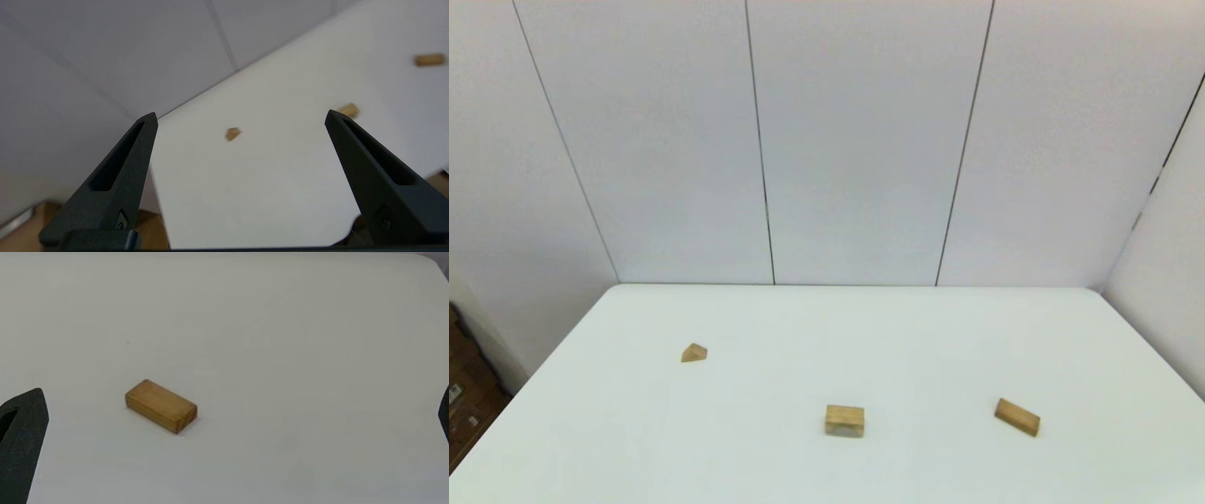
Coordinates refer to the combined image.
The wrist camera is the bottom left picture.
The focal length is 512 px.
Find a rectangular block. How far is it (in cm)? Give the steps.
Location: (161, 406)
Edges: (129, 390), (191, 422)
Apparent size = √((191 − 129)² + (422 − 390)²) = 70 px
Physical size ≈ 6.2 cm
Distance from the camera = focal length × physical size / apparent size = 512 × 6.2 / 70 = 45.3 cm
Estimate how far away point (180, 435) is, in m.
0.43
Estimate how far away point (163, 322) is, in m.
0.56
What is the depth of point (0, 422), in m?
0.11
